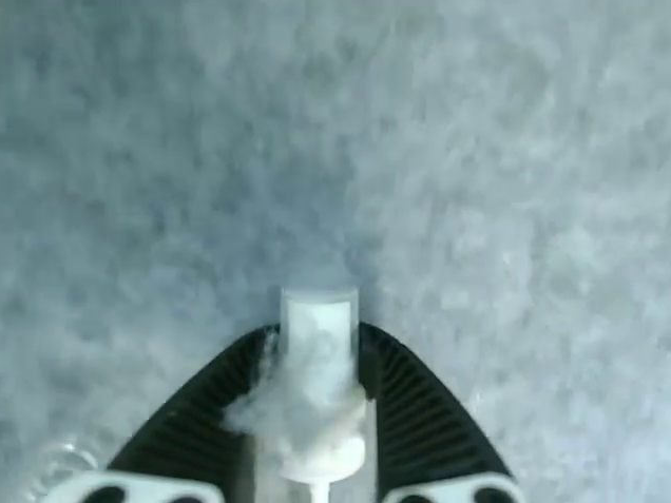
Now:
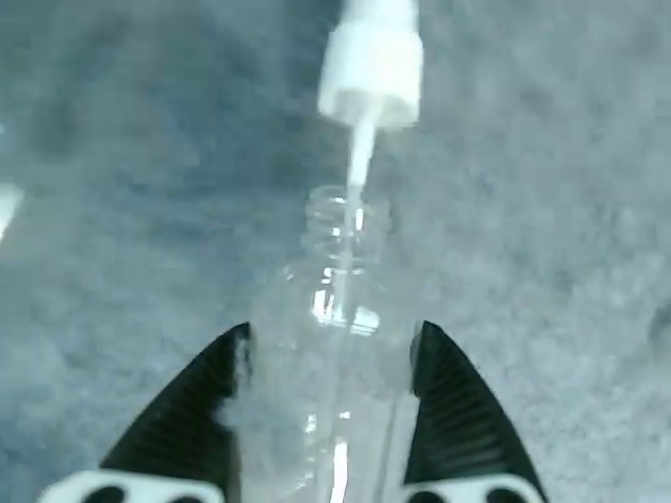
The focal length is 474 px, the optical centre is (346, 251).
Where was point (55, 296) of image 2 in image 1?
out of view
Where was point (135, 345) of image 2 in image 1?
out of view
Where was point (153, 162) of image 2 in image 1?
out of view
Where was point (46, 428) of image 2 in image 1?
out of view
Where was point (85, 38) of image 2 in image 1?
out of view
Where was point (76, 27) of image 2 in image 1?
out of view
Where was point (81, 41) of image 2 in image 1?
out of view
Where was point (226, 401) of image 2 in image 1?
on the gripper
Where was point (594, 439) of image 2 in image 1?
out of view
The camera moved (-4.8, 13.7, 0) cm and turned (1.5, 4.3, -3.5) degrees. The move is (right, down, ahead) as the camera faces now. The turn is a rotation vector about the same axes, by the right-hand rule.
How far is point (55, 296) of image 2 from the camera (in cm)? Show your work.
Match in image 1: out of view, so can't triangulate
Estimated depth ≈ 14.8 cm
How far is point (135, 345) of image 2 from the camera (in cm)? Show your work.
Match in image 1: out of view, so can't triangulate
Estimated depth ≈ 15.6 cm
